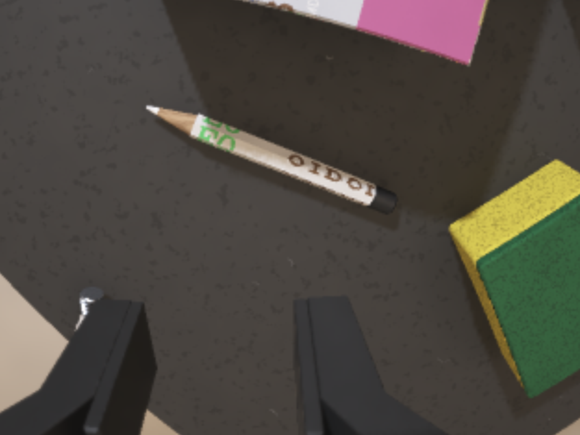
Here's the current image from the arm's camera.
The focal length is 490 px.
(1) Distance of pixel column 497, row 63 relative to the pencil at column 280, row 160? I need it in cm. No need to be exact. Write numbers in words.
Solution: ten centimetres
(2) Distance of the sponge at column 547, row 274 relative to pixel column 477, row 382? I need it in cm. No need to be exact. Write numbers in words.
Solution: eleven centimetres
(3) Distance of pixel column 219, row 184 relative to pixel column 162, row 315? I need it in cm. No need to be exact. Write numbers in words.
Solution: eight centimetres
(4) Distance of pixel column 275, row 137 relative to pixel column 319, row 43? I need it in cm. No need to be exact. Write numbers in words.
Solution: four centimetres
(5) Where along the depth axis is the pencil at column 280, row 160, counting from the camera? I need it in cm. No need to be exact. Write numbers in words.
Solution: nineteen centimetres
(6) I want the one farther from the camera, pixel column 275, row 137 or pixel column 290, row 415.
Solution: pixel column 290, row 415
